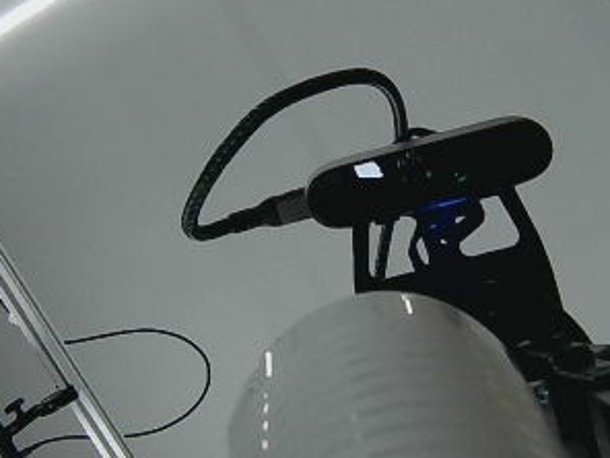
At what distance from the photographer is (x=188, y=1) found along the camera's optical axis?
2.491 m

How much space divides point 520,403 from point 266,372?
0.175 ft

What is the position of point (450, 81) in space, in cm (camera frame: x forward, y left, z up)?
(249.5, -38.2, 38.8)

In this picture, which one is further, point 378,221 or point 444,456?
point 378,221

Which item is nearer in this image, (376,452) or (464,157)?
(376,452)

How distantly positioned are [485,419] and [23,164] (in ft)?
8.321

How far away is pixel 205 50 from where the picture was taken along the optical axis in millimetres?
2505

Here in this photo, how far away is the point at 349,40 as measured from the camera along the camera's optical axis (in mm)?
2491

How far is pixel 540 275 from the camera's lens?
31.5cm

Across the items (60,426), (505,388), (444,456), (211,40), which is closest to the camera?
(444,456)

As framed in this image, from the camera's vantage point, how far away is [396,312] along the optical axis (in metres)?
0.188

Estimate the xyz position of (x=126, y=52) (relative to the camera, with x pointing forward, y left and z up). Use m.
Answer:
(2.512, 0.463, 0.459)

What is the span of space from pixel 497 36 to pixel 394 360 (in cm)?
241.6

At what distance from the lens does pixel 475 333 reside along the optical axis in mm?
186

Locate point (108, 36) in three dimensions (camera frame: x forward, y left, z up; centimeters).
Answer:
(250.9, 51.0, 50.1)

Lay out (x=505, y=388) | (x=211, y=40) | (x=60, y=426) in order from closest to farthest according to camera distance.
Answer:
(x=505, y=388)
(x=60, y=426)
(x=211, y=40)

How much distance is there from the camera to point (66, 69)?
2.523 metres

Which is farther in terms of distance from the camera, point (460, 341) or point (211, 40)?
point (211, 40)

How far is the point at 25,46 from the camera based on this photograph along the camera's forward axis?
2.519 m

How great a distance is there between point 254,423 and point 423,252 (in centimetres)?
19.7

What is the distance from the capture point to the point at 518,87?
8.174 ft

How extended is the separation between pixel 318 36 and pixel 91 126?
0.639 meters
